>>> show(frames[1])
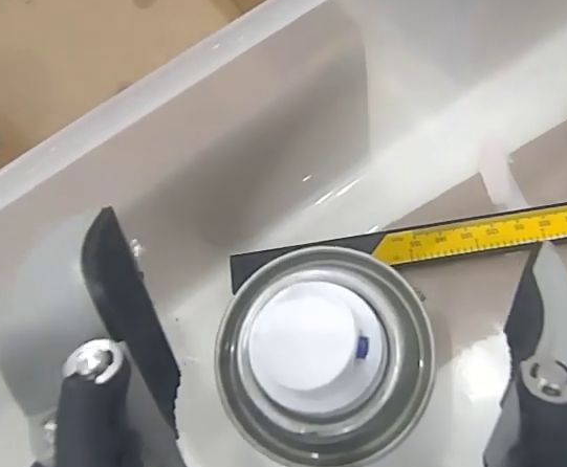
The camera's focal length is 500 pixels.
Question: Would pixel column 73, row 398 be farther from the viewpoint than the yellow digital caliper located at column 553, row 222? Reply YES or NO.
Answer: NO

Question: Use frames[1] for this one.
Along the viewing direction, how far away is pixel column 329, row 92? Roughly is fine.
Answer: around 6 inches

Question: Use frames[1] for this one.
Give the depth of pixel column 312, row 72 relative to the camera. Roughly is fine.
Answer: around 6 inches

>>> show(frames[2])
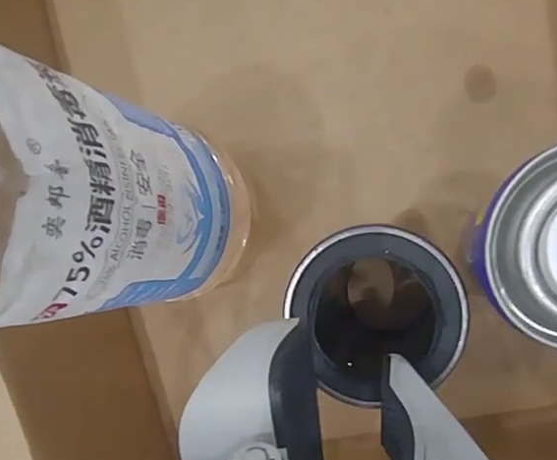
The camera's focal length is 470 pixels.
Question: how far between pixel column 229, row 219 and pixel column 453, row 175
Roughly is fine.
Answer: around 3 inches

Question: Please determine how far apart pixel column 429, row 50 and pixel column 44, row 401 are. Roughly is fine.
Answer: around 8 inches

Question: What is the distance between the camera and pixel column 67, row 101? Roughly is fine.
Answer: around 5 inches

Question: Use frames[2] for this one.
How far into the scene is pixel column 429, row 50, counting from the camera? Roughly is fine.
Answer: around 8 inches

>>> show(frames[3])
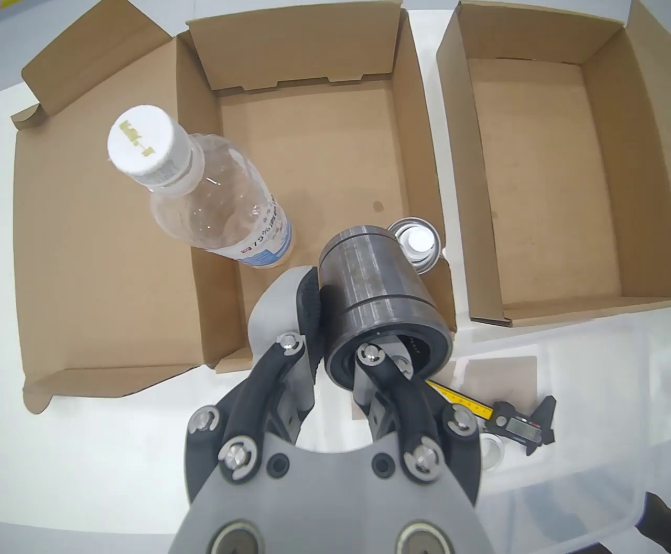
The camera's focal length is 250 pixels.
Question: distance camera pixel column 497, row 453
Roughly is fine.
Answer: around 10 inches

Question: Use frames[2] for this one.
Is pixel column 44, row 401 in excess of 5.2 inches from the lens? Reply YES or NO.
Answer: YES

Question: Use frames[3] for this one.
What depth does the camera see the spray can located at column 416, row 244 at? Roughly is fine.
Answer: around 7 inches

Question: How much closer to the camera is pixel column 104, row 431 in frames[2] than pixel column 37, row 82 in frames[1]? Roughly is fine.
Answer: 3 inches

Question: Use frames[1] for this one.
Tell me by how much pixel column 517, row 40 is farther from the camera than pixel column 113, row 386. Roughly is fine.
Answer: around 5 inches

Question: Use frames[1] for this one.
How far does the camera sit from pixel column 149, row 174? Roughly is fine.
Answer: around 5 inches

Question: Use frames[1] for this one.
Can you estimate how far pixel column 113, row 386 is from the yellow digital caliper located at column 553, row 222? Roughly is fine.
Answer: around 6 inches

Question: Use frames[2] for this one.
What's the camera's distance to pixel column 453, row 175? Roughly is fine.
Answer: around 7 inches

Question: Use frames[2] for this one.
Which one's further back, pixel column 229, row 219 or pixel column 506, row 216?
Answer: pixel column 229, row 219

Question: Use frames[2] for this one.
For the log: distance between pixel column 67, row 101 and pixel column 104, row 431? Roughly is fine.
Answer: around 5 inches

